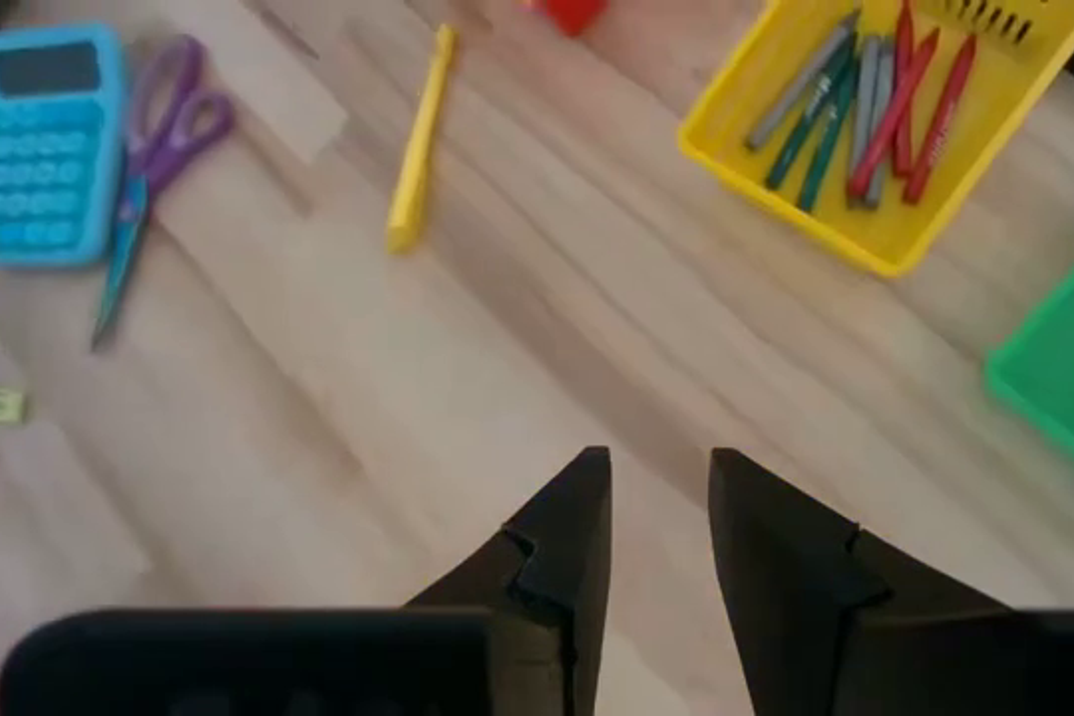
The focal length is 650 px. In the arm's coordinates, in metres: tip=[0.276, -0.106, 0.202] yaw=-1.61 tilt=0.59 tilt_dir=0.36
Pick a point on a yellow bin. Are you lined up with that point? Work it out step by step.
Yellow bin: at (1033, 30)
Where the gripper would land: (737, 475)
Error right in the image ≈ 0.139 m
Error up in the image ≈ 0.196 m
Image right, in the arm's axes = (cos(yaw), sin(yaw)) = (cos(-1.61), sin(-1.61)) = (-0.039, -0.999)
Image up, in the arm's axes = (-sin(yaw), cos(yaw)) = (0.999, -0.039)
Move = error right · image right + error up · image up = 0.139 · (-0.039, -0.999) + 0.196 · (0.999, -0.039) = (0.190, -0.147) m
Target = tip + move = (0.276, -0.106) + (0.190, -0.147) = (0.466, -0.253) m
Distance to move = √(0.190² + (-0.147)²) = 0.240 m
Lined up (within 0.02 m)? 0.240 ≥ 0.02, so no
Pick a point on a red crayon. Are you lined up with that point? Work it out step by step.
Red crayon: at (935, 140)
Where the gripper would land: (737, 475)
Error right in the image ≈ 0.099 m
Error up in the image ≈ 0.155 m
Image right, in the arm's axes = (cos(yaw), sin(yaw)) = (cos(-1.61), sin(-1.61)) = (-0.039, -0.999)
Image up, in the arm's axes = (-sin(yaw), cos(yaw)) = (0.999, -0.039)
Move = error right · image right + error up · image up = 0.099 · (-0.039, -0.999) + 0.155 · (0.999, -0.039) = (0.151, -0.105) m
Target = tip + move = (0.276, -0.106) + (0.151, -0.105) = (0.427, -0.211) m
Distance to move = √(0.151² + (-0.105)²) = 0.184 m
Lined up (within 0.02 m)? 0.184 ≥ 0.02, so no
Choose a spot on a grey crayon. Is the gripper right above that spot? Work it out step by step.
Grey crayon: at (794, 92)
Where the gripper would land: (737, 475)
Error right in the image ≈ 0.036 m
Error up in the image ≈ 0.187 m
Image right, in the arm's axes = (cos(yaw), sin(yaw)) = (cos(-1.61), sin(-1.61)) = (-0.039, -0.999)
Image up, in the arm's axes = (-sin(yaw), cos(yaw)) = (0.999, -0.039)
Move = error right · image right + error up · image up = 0.036 · (-0.039, -0.999) + 0.187 · (0.999, -0.039) = (0.185, -0.043) m
Target = tip + move = (0.276, -0.106) + (0.185, -0.043) = (0.461, -0.149) m
Distance to move = √(0.185² + (-0.043)²) = 0.190 m
Lined up (within 0.02 m)? 0.190 ≥ 0.02, so no
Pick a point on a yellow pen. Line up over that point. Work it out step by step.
Yellow pen: at (408, 195)
Where the gripper would land: (737, 475)
Error right in the image ≈ -0.174 m
Error up in the image ≈ 0.154 m
Image right, in the arm's axes = (cos(yaw), sin(yaw)) = (cos(-1.61), sin(-1.61)) = (-0.039, -0.999)
Image up, in the arm's axes = (-sin(yaw), cos(yaw)) = (0.999, -0.039)
Move = error right · image right + error up · image up = -0.174 · (-0.039, -0.999) + 0.154 · (0.999, -0.039) = (0.161, 0.168) m
Target = tip + move = (0.276, -0.106) + (0.161, 0.168) = (0.437, 0.062) m
Distance to move = √(0.161² + 0.168²) = 0.233 m
Lined up to begin with (within 0.02 m)? 0.233 ≥ 0.02, so no
